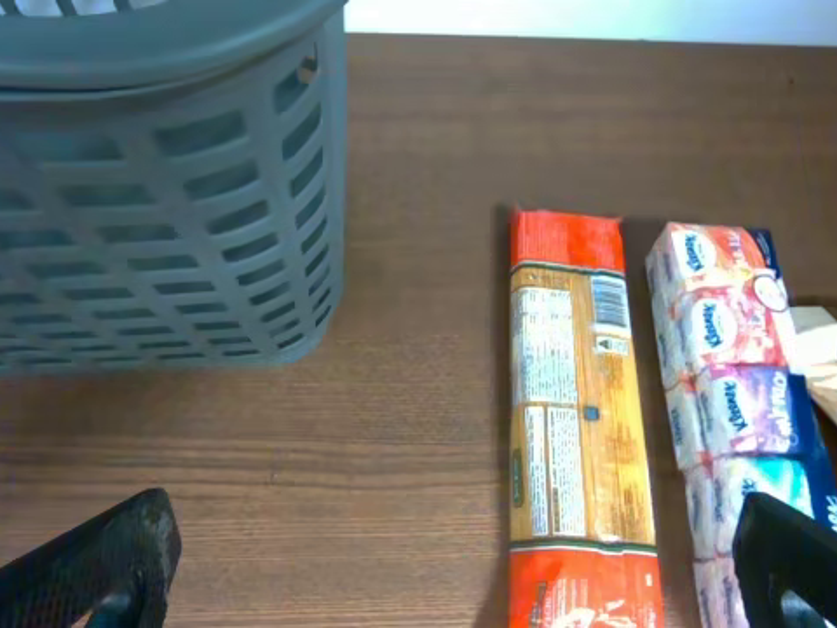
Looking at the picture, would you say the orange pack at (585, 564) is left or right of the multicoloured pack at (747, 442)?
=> left
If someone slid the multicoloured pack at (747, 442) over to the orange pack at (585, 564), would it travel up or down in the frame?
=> down
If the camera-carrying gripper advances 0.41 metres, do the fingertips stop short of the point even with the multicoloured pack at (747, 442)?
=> No.
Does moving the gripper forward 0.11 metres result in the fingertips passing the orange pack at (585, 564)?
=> No.
